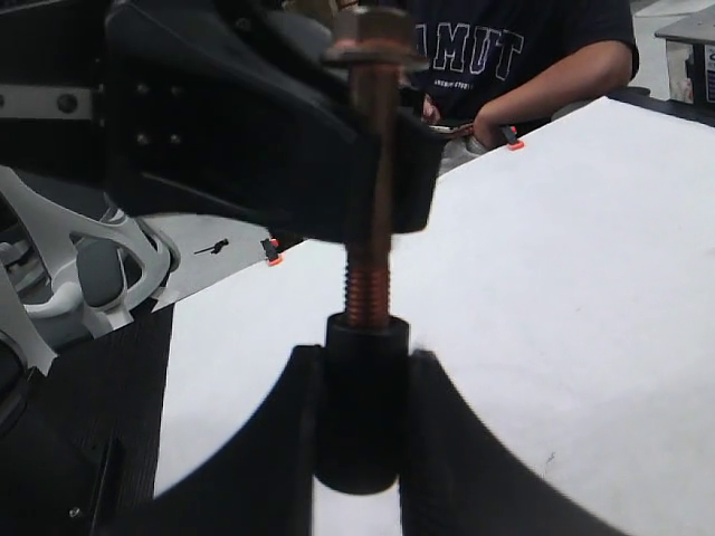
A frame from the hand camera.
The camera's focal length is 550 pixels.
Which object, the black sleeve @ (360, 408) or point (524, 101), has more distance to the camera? Point (524, 101).
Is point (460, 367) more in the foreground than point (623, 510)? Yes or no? No.
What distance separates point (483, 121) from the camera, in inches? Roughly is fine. Approximately 36 inches.
